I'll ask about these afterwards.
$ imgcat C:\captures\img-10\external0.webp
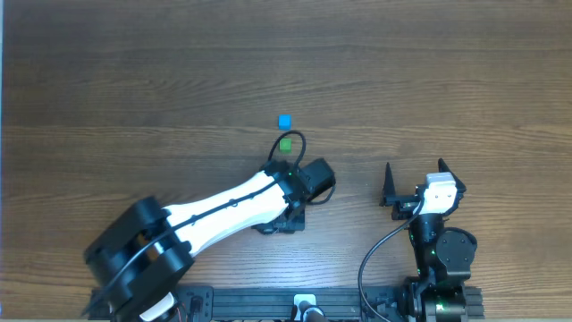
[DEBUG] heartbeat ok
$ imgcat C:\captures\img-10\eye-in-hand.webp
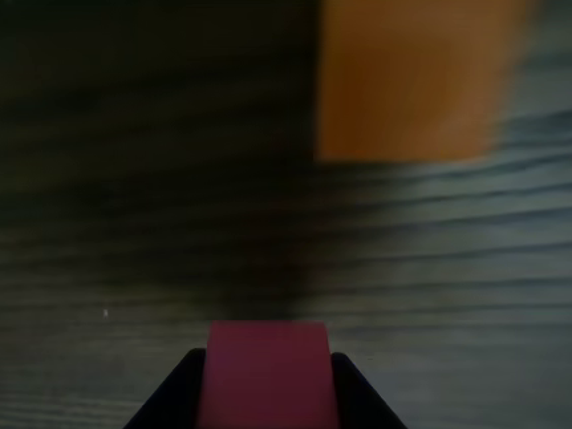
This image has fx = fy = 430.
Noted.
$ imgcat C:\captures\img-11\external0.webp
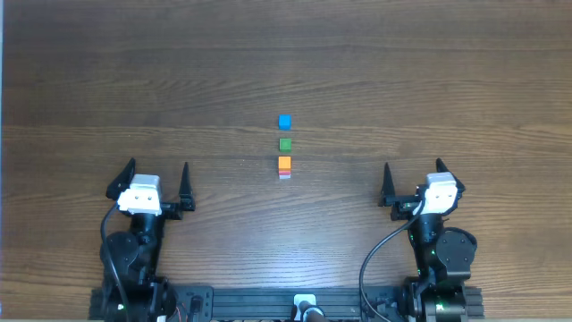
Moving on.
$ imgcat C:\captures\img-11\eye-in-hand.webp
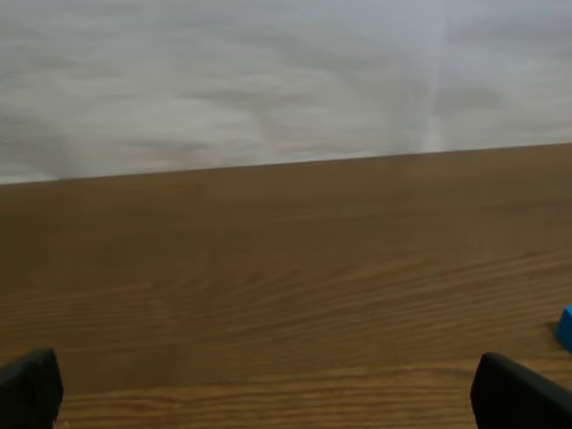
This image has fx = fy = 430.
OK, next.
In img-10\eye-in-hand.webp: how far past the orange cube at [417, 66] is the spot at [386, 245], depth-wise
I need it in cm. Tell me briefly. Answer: The spot at [386, 245] is farther by 4.5 centimetres.
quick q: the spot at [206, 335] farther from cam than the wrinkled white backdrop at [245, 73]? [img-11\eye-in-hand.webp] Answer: No
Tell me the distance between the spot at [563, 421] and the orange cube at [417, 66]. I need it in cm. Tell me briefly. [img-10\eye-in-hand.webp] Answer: Somewhere around 12.9 centimetres.
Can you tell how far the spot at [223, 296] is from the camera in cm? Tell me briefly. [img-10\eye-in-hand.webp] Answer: Somewhere near 11.7 centimetres.
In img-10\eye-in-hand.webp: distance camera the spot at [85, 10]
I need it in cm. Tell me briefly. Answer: The depth is 8.4 centimetres.
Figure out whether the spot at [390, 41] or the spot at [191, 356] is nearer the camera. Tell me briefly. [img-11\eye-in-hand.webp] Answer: Going with the spot at [191, 356].
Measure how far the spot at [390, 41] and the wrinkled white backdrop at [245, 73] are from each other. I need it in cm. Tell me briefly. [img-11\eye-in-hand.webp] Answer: The distance is about 19.5 centimetres.
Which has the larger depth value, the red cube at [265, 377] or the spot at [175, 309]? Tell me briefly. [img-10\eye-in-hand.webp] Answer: The spot at [175, 309] sits farther back.
